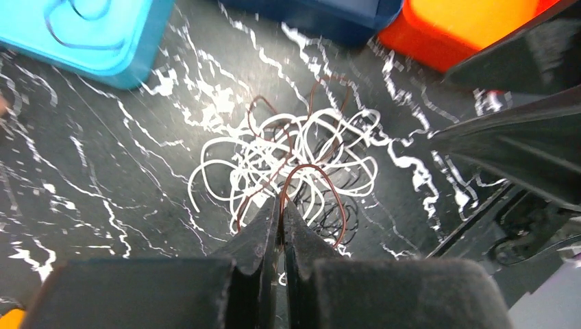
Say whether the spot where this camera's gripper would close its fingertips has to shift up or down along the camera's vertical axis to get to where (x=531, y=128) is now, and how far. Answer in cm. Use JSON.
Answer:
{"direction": "up", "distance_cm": 3.7}

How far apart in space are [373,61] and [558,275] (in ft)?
1.199

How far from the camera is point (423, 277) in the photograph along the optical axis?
0.106 feet

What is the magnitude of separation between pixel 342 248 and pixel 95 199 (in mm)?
244

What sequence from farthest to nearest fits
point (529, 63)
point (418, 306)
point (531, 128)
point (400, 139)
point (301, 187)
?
point (400, 139) → point (301, 187) → point (529, 63) → point (531, 128) → point (418, 306)

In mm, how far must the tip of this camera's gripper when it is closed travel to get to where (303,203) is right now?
155

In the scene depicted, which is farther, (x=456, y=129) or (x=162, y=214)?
(x=162, y=214)

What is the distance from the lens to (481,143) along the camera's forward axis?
16.6cm

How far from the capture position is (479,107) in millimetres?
339

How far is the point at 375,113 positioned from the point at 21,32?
32.7cm

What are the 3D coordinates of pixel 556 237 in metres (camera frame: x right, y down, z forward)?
(0.336, 0.087, 0.362)

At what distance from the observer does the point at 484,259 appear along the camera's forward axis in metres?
0.355

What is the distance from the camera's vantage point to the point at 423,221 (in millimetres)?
333

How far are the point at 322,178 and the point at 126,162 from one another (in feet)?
0.613

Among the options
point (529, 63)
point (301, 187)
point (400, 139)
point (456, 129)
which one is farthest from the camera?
point (400, 139)

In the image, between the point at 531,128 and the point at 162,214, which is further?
the point at 162,214

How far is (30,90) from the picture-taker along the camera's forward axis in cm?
24.9

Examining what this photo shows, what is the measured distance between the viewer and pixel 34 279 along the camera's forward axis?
257 millimetres

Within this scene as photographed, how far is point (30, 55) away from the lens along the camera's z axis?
0.780 ft

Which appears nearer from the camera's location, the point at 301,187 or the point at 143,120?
the point at 143,120

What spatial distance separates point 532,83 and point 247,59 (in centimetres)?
22.8

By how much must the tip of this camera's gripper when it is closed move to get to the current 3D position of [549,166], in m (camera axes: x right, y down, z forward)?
(0.144, -0.018, 0.008)

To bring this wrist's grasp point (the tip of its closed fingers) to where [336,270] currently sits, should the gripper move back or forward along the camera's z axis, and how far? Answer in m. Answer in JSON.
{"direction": "back", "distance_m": 0.117}

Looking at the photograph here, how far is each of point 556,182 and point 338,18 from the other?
19.6cm

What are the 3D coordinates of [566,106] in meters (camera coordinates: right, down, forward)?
(0.126, -0.027, 0.131)

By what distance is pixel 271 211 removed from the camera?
0.390 ft

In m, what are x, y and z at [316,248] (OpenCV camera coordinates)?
(0.009, 0.023, 0.083)
